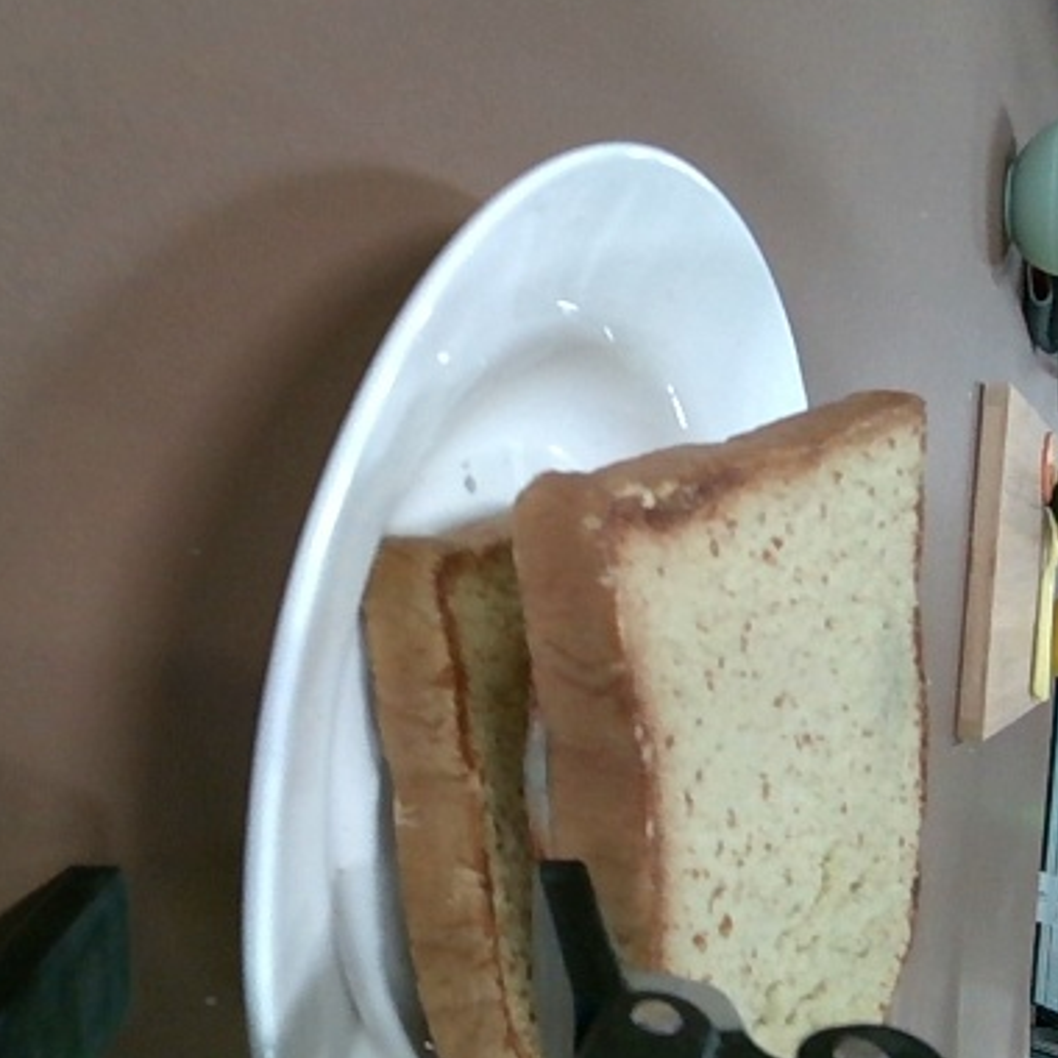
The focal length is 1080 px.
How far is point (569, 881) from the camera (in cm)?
14.8
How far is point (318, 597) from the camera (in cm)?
12.5
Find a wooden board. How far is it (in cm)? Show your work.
Location: (1012, 432)
Endpoints: (998, 730), (1022, 400)
Size in pixels = sqrt((1022 - 998)^2 + (730 - 400)^2) = 331 px
Physical size ≈ 23.1 cm
Distance = focal length * physical size / size in pixels = 1080 * 23.1 / 331 = 75.4 cm
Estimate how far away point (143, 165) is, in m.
0.149
